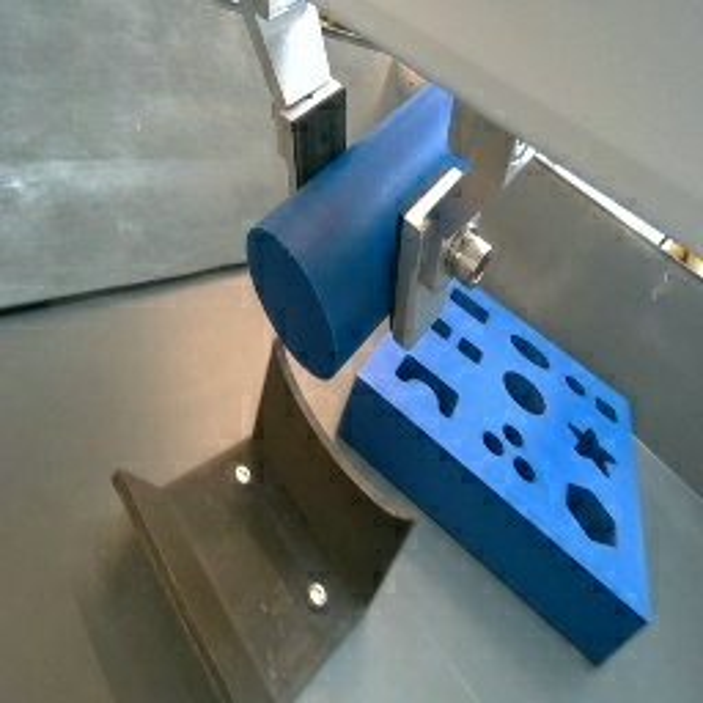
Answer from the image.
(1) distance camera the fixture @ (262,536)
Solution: From where the picture was taken, the fixture @ (262,536) is about 26.4 cm away.
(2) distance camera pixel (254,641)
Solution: From where the picture was taken, pixel (254,641) is about 22.7 cm away.
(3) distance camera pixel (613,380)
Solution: From where the picture was taken, pixel (613,380) is about 52.6 cm away.
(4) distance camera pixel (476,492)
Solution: From where the picture was taken, pixel (476,492) is about 30.4 cm away.
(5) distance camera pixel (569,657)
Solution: From where the picture was taken, pixel (569,657) is about 29.7 cm away.
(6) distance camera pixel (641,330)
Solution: From where the picture was taken, pixel (641,330) is about 50.9 cm away.
